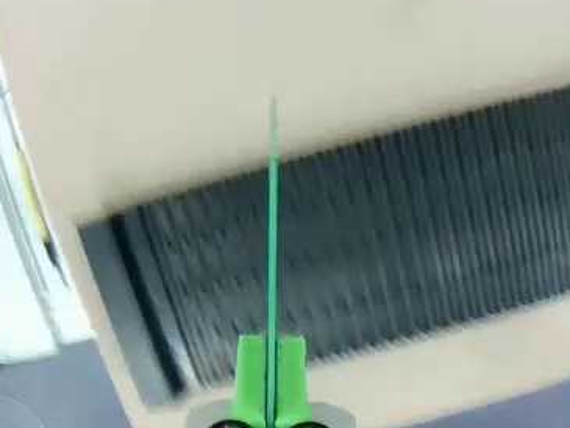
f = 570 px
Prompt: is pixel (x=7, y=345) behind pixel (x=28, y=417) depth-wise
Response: no

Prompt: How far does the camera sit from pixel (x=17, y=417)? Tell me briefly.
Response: The range from the camera to pixel (x=17, y=417) is 1.574 meters.

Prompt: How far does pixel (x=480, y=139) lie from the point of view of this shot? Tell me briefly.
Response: The range from the camera to pixel (x=480, y=139) is 0.438 meters.

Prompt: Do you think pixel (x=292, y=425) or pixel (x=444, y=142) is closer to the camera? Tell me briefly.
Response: Looking at pixel (x=292, y=425) and pixel (x=444, y=142), the camera sits closer to pixel (x=292, y=425).

